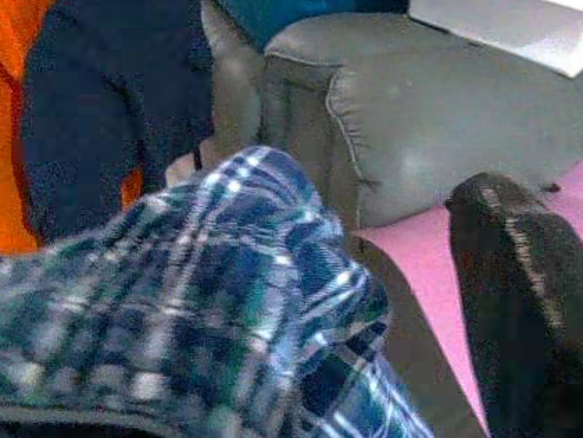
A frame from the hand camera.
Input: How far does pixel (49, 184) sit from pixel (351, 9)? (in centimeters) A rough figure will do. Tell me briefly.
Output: The direct distance between pixel (351, 9) and pixel (49, 184) works out to 66cm.
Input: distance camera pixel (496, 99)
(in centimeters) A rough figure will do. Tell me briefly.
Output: In this image, the depth of pixel (496, 99) is roughly 76cm.
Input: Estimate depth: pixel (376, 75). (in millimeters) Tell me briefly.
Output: In camera coordinates, pixel (376, 75) has a depth of 750mm.
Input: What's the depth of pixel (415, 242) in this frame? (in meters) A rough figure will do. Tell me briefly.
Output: In camera coordinates, pixel (415, 242) has a depth of 0.66m.
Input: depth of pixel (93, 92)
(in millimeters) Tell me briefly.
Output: The z-distance from the camera to pixel (93, 92) is 569mm.
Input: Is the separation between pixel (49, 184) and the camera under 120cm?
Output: Yes.
